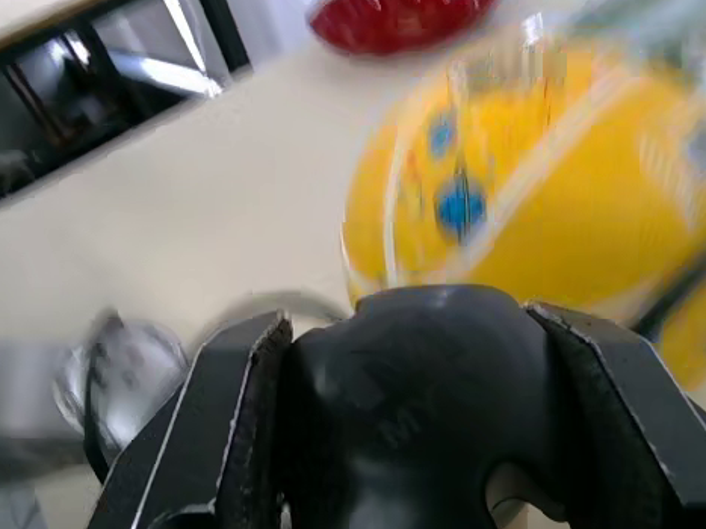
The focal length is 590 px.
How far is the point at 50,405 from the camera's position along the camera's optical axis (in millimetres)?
253

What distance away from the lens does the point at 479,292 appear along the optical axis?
0.09m

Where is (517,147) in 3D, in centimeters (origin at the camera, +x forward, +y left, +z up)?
(21.2, -5.8, 4.1)

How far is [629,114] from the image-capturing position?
0.21 meters

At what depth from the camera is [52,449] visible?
0.26 m

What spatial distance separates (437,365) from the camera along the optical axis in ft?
0.24

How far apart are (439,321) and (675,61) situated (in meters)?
0.44

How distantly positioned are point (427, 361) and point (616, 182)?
155mm

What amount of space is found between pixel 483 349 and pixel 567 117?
0.533 ft

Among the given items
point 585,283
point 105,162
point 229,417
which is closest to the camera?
point 229,417

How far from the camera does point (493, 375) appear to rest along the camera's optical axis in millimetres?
73

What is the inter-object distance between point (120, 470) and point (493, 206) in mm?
170

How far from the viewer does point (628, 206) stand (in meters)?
0.20

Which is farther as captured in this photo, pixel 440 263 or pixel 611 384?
pixel 440 263

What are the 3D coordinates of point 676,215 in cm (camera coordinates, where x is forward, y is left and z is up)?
(20.4, -11.1, 1.7)

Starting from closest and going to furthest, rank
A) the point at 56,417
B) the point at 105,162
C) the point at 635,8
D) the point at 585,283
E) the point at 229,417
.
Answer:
the point at 229,417 < the point at 585,283 < the point at 56,417 < the point at 635,8 < the point at 105,162

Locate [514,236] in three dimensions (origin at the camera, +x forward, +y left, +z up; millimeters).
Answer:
(205, -56, 9)

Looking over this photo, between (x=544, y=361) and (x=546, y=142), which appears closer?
(x=544, y=361)

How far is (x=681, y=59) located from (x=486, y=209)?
31.8 cm

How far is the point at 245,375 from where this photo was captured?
73mm

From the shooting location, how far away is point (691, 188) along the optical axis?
0.681ft

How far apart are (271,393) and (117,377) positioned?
188 mm
